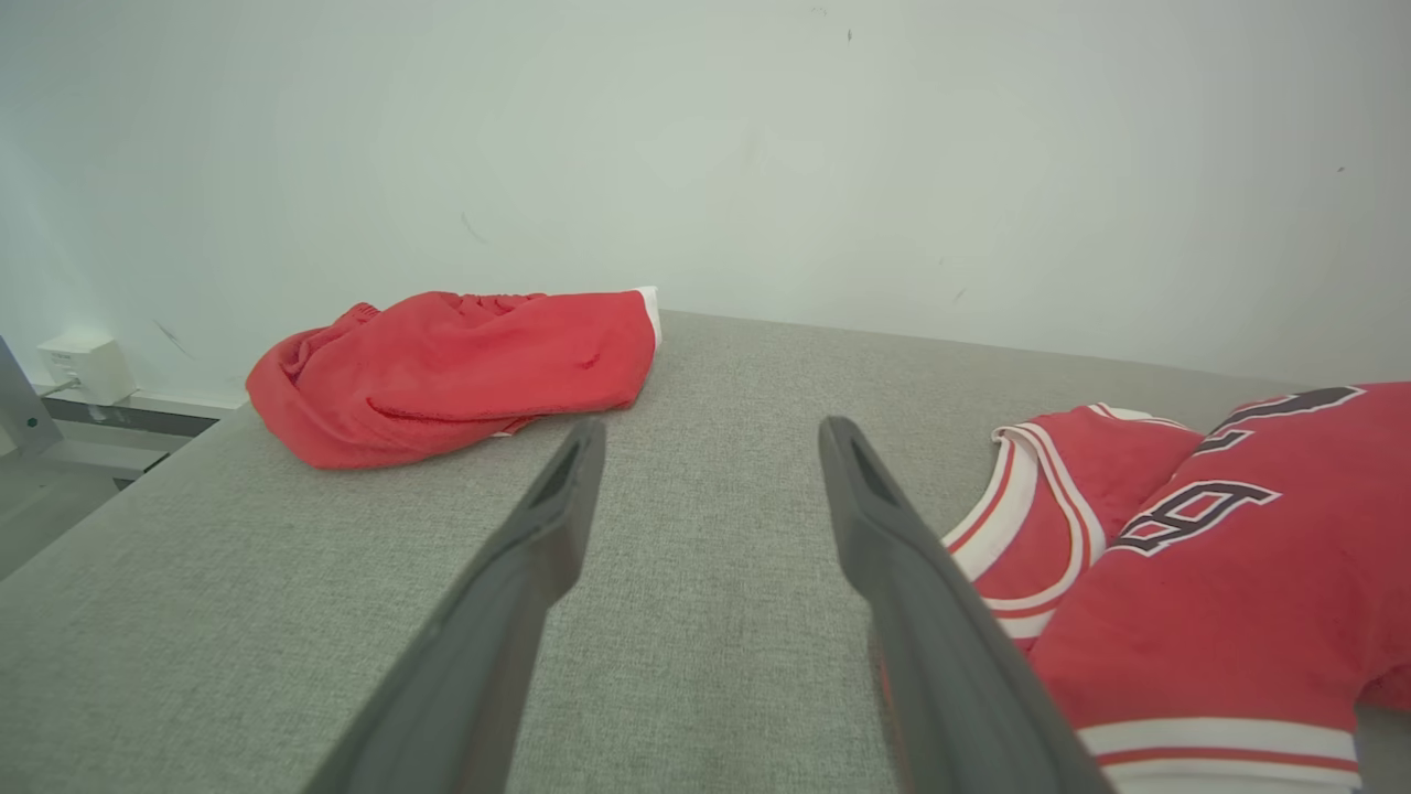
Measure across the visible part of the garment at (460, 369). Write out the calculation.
True size ≈ 22.8 cm
Edge pixels: (253, 405), (660, 336)
Size in the image = √((660 − 253)² + (405 − 336)²) = 413 px
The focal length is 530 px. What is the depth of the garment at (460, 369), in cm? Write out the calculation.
Distance from the camera = focal length × true size / size in the image = 530 × 22.8 / 413 = 29.3 cm
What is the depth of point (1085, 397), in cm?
39.9
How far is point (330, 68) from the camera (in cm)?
55.1
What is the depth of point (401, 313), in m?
0.334
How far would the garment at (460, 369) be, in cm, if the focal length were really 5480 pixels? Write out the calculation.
Distance from the camera = focal length × true size / size in the image = 5480 × 22.8 / 413 = 302.5 cm
